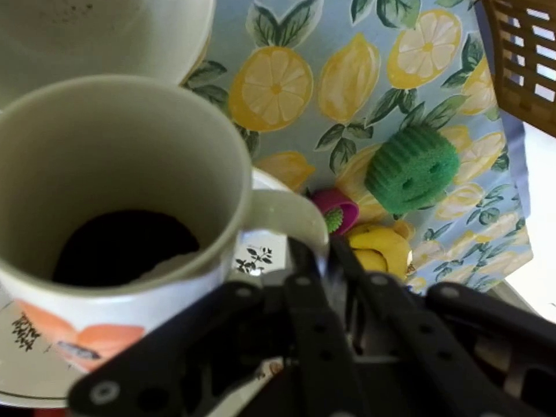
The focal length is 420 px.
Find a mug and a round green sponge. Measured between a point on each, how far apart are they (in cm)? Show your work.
Mug: pixel (44, 177), depth ~ 16.3 cm
Round green sponge: pixel (414, 164), depth ~ 41.8 cm
Difference across the image ~ 24.8 cm
Depth difference = 41.8 - 16.3 = 25.5 cm
Distance = sqrt(difference across the image**2 + depth difference**2) = sqrt(24.8**2 + 25.5**2) = 35.6 cm
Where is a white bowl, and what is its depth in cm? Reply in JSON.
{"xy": [2, 47], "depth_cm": 22.9}
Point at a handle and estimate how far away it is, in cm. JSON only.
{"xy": [283, 213], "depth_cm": 15.8}
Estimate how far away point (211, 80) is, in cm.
32.2
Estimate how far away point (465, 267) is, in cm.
68.9
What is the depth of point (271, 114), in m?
0.363
